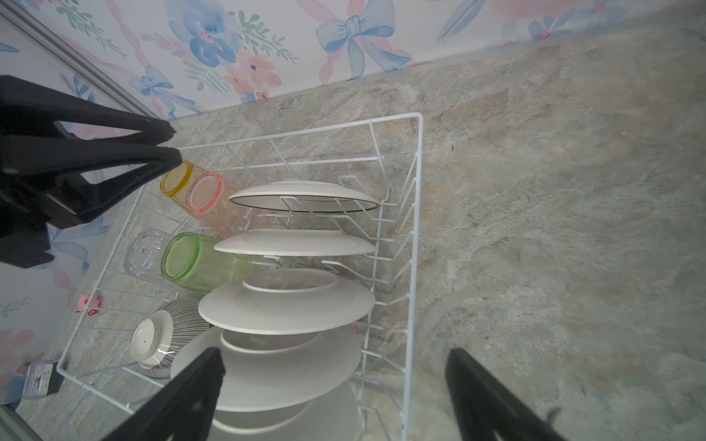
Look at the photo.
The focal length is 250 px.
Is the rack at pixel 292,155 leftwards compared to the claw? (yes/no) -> Yes
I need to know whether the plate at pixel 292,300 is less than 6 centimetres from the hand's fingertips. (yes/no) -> No
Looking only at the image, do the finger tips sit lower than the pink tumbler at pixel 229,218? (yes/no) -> Yes.
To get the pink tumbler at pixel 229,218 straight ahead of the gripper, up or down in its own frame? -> It's down.
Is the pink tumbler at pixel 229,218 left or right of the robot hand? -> Confirmed: left.
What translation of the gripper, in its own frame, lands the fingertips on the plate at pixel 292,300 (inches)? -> You'd move 1.3 inches left, 2.6 inches down and 3.9 inches forward.
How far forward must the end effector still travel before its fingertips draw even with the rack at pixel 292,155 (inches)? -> Close to 16.4 inches.
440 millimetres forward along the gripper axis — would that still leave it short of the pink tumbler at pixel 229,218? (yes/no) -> No
